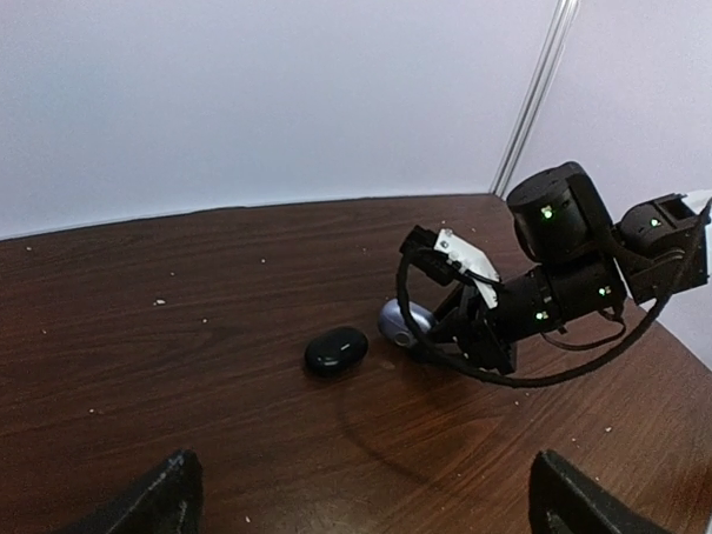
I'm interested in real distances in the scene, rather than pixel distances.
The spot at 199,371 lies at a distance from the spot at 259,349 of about 2.4 inches.
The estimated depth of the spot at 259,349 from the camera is 14.1 inches.
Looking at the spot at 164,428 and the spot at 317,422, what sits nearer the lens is the spot at 164,428.
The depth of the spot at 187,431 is 10.7 inches.
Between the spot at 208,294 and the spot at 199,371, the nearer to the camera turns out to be the spot at 199,371.
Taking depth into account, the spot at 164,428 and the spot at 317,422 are 4.9 inches apart.
